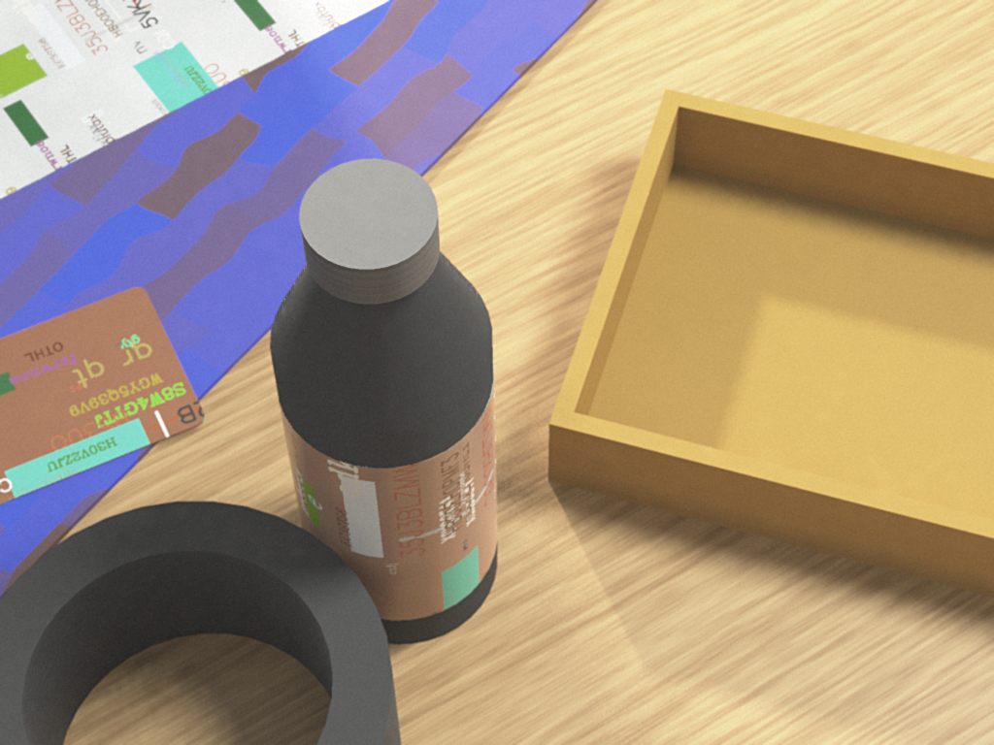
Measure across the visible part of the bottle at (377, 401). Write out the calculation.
Real size ≈ 5.1 cm
Edges: (279, 405), (493, 398)
Size in the image = √((493 − 279)² + (405 − 398)²) = 214 px
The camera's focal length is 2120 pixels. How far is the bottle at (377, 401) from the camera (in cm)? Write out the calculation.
Depth = focal length × real size / size in the image = 2120 × 5.1 / 214 = 50.5 cm
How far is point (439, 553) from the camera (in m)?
0.539
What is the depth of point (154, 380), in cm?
62.1
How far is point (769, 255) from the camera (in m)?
0.643
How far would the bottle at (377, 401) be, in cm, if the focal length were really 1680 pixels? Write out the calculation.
Depth = focal length × real size / size in the image = 1680 × 5.1 / 214 = 40.0 cm
